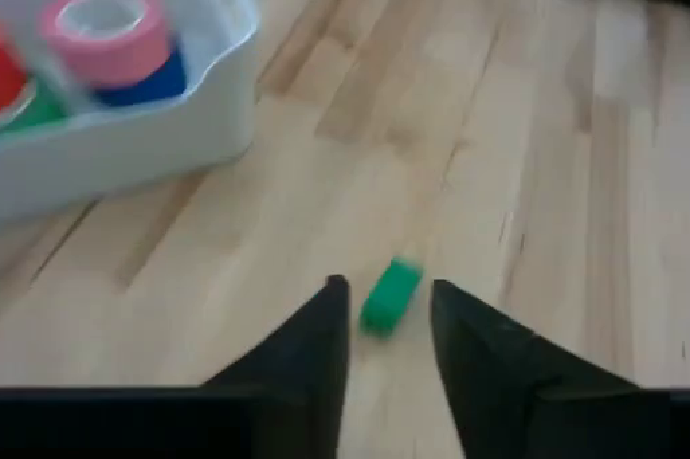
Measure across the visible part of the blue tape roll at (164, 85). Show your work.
True span ≈ 4.9 cm
Edges: (109, 105), (183, 67)
Span in the image = √((183 − 109)² + (105 − 67)²) = 83 px
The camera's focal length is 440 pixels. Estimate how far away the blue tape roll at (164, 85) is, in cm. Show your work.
Distance from the camera = focal length × true span / span in the image = 440 × 4.9 / 83 = 26.0 cm
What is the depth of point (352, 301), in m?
0.241
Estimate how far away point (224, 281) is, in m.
0.237
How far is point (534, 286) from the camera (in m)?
0.264
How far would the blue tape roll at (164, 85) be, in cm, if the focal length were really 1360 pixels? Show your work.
Distance from the camera = focal length × true span / span in the image = 1360 × 4.9 / 83 = 80.3 cm
